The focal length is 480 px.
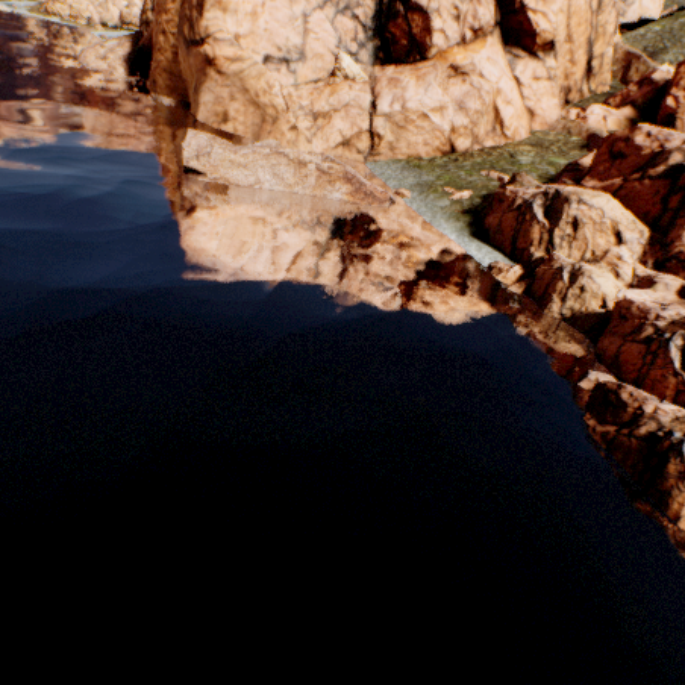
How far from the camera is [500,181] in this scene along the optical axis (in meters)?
35.0

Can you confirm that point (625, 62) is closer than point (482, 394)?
No

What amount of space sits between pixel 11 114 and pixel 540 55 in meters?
45.2

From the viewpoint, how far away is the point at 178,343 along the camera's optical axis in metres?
14.1

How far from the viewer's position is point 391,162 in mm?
40636

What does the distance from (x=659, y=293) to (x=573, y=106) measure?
41587 mm

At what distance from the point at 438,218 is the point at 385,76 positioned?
77.5 ft

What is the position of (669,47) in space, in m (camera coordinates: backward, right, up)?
(-59.41, 40.69, 36.51)

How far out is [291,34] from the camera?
44.1m

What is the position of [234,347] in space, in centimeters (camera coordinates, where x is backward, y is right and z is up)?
(-1444, -313, -19)

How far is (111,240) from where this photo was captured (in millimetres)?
18837

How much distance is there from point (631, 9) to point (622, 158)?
190 ft

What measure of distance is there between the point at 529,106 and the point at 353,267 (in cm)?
3717

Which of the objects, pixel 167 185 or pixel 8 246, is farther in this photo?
pixel 167 185

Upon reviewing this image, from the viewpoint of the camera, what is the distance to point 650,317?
700 inches

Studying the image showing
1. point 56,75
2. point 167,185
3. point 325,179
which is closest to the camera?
point 167,185

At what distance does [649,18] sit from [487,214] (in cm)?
6330

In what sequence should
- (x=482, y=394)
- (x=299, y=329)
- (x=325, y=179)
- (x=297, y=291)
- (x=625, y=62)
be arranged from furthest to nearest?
1. (x=625, y=62)
2. (x=325, y=179)
3. (x=297, y=291)
4. (x=299, y=329)
5. (x=482, y=394)

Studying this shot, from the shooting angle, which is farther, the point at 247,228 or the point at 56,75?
the point at 56,75

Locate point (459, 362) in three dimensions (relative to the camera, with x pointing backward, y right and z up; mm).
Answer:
(-16435, 4076, -728)

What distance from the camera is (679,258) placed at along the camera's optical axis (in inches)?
858

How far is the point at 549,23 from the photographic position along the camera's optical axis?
46.1 metres

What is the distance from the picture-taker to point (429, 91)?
136ft
